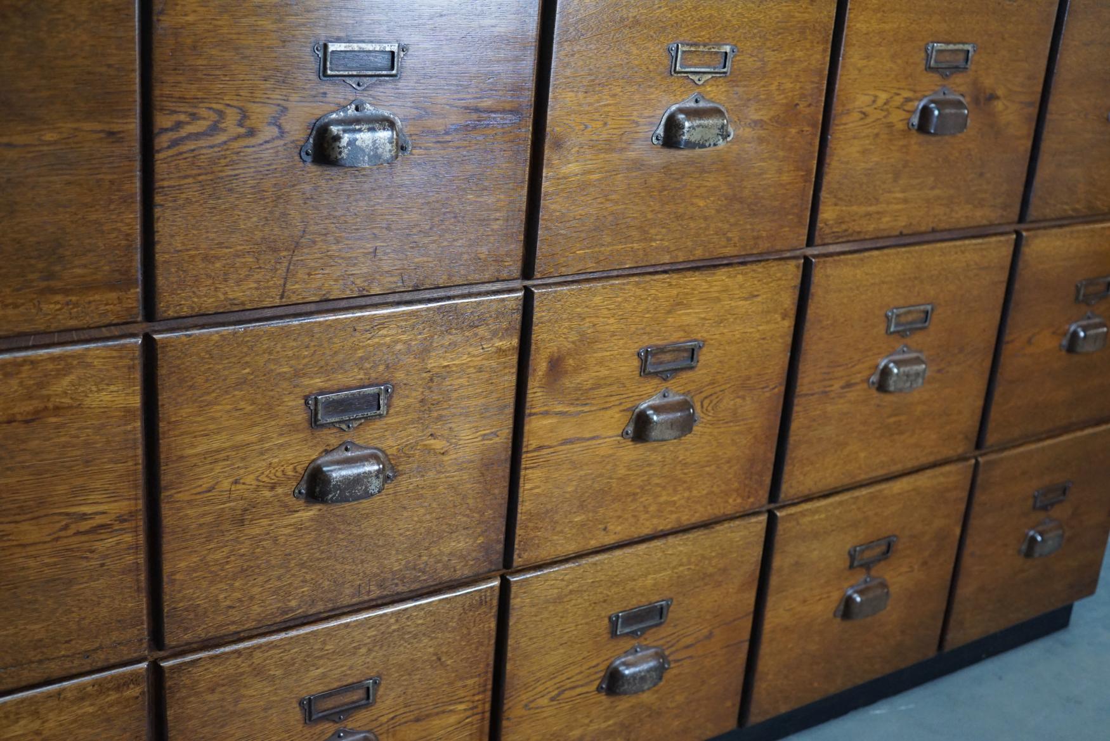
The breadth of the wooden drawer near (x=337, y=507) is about 0.37 metres.
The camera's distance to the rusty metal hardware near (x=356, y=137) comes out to 1.68 metres.
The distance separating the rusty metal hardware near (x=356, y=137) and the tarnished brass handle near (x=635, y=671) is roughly 0.71 metres.
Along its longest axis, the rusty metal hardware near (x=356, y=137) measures 0.09 metres.
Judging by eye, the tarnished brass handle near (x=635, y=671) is 2.09 metres from the camera.
